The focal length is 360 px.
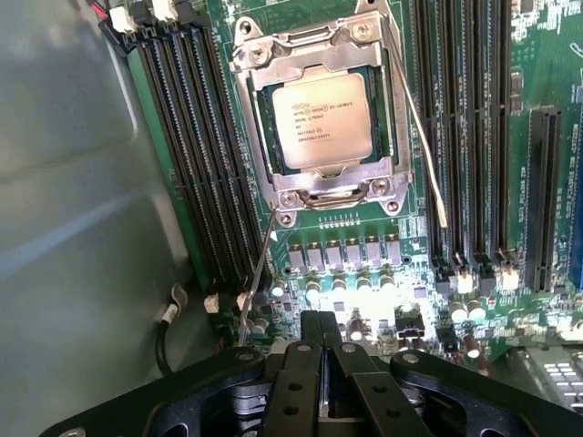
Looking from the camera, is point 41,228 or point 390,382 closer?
point 390,382

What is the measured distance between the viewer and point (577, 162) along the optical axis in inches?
6.45

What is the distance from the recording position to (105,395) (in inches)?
5.81

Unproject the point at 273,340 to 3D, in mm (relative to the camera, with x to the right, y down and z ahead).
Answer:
(-11, 77, 233)

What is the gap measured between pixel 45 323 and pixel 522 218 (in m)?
0.212

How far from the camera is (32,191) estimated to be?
123mm

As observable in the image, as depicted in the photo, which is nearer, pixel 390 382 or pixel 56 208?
pixel 390 382

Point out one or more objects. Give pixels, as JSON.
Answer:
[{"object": "thin wire lever", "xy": [260, 264]}]

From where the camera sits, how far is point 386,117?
16.7cm

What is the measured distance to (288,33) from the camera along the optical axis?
0.520ft

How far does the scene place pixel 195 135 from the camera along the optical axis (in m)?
0.185

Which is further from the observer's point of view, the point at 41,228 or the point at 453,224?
the point at 453,224

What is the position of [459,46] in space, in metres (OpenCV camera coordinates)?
(0.072, -0.075, 0.152)

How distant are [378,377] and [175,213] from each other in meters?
0.156

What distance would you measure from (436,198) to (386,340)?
0.318 feet

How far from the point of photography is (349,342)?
0.116 m

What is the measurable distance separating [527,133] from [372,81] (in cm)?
7.6

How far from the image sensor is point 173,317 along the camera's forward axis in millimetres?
199
